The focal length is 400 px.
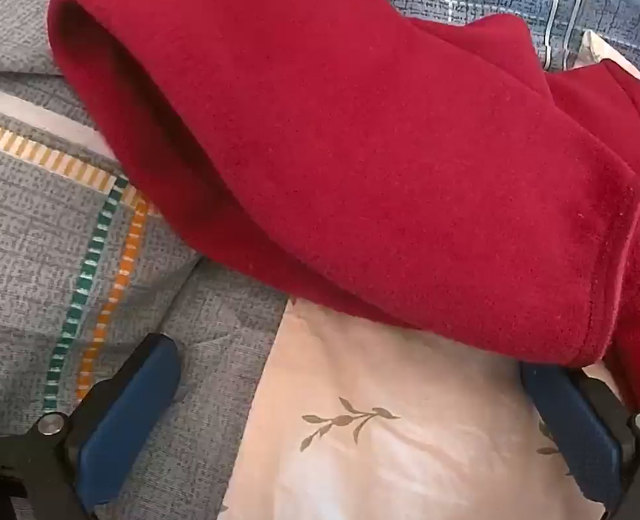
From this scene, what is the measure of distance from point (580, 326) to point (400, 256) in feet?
0.147

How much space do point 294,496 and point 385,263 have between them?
59 mm

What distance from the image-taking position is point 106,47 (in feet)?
0.266

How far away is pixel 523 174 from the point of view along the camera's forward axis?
9.0 cm

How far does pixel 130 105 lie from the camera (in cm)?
9.1

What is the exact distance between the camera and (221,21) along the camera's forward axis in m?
0.081

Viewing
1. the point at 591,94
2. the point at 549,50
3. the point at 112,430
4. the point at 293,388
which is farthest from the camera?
the point at 549,50

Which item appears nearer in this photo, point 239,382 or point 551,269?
point 551,269

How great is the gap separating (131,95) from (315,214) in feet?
0.189

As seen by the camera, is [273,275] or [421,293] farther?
[273,275]

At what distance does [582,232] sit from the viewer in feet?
0.279

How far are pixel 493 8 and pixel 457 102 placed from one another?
17.6cm

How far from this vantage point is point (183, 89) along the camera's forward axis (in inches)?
3.06

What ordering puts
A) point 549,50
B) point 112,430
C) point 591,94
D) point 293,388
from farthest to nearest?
point 549,50 > point 591,94 > point 293,388 > point 112,430

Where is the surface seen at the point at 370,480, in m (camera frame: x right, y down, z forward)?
(0.011, 0.052, 0.084)

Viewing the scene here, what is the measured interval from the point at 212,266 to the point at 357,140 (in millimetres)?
61

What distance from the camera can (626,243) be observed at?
0.081m

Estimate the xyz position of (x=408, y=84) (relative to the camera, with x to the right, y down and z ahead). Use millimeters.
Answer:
(23, -46, 98)

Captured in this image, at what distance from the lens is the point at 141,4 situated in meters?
0.070

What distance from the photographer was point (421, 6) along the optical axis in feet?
0.692

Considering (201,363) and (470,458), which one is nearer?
(470,458)

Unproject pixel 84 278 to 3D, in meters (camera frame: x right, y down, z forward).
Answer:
(-0.059, 0.006, 0.088)
